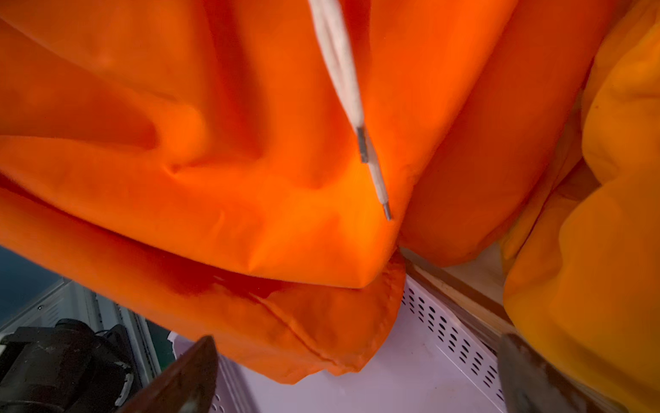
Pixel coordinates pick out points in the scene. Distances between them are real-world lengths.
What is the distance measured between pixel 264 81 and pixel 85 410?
1.551ft

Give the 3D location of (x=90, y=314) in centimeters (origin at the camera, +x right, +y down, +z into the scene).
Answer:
(-42.0, 17.6, 55.1)

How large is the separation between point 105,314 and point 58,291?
177 millimetres

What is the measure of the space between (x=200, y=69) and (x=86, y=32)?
0.111 ft

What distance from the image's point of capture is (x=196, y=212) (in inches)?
6.21

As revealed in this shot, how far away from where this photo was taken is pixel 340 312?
22.2 centimetres

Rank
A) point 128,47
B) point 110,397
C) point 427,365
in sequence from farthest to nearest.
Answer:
point 110,397
point 427,365
point 128,47

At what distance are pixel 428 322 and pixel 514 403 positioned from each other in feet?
0.908

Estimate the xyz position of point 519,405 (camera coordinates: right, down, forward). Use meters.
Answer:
(0.059, 0.057, 0.086)

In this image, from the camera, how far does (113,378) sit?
1.368 ft

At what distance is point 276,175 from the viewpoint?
162 mm

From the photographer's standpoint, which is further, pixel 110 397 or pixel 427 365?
pixel 110 397

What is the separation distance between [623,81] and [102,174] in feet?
0.855

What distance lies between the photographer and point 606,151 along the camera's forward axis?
0.149 metres

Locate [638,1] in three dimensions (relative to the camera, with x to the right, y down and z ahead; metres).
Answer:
(0.178, -0.110, 0.146)

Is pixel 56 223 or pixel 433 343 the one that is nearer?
pixel 56 223

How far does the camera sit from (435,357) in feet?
1.150

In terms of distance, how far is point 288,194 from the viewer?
16.8 cm

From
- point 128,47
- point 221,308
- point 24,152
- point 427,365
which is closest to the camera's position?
point 128,47

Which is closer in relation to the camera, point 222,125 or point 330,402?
point 222,125

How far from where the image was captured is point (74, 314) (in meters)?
0.574

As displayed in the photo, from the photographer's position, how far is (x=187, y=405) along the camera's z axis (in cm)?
8.8
